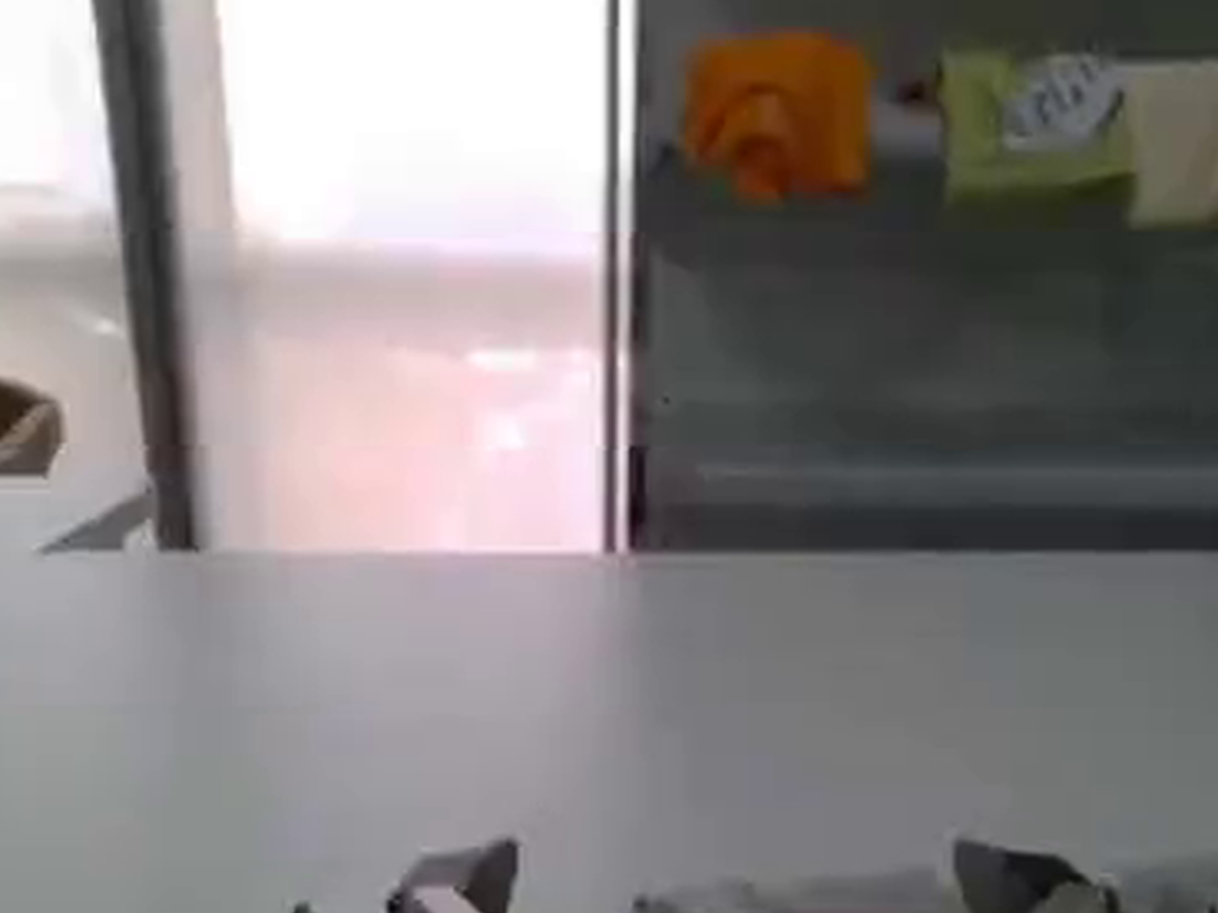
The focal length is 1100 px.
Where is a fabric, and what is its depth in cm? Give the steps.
Pixel: (779, 90)
Endpoints: (686, 119), (868, 119)
Size in the image = 868 - 686 = 182 px
True size ≈ 17.9 cm
Distance = focal length · true size / size in the image = 1100 · 17.9 / 182 = 108.2 cm
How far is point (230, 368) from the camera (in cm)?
168.7
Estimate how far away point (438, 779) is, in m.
0.37
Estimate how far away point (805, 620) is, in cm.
53.1
